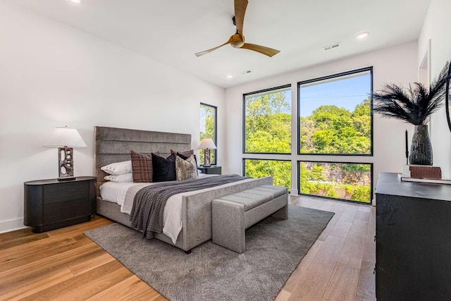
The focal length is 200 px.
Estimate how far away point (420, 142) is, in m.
1.66
